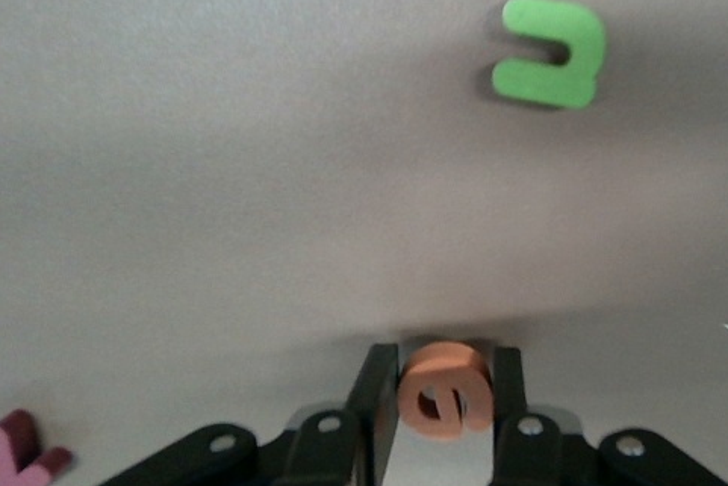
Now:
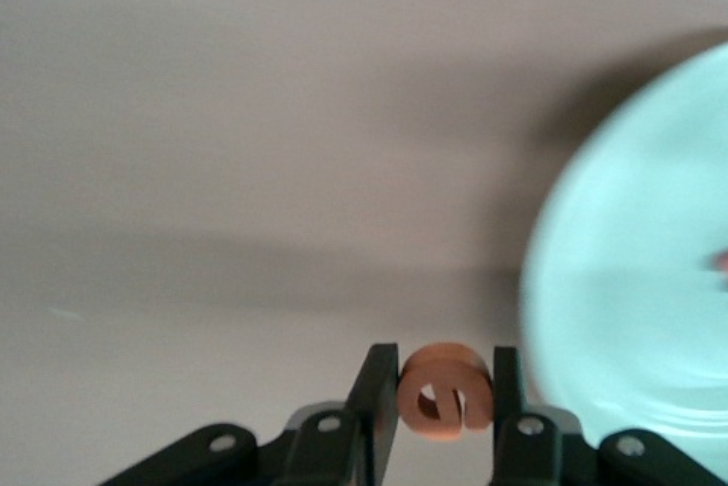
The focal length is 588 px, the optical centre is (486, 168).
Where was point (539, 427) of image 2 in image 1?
on the gripper
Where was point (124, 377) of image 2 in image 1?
out of view
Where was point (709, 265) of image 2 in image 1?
out of view
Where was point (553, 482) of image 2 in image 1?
on the gripper
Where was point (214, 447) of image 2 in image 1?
on the gripper
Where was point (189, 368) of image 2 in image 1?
out of view
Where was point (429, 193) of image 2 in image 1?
out of view
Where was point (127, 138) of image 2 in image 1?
out of view
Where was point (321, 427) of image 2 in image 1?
on the gripper
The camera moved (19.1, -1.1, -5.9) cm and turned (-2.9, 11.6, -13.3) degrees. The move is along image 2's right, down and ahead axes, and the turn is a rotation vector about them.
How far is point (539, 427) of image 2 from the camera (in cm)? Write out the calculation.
In image 1: it moves with the camera, so can't triangulate
Depth by eye ~ 11.6 cm
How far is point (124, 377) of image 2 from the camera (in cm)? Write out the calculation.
In image 1: out of view, so can't triangulate
Depth by eye ~ 24.2 cm
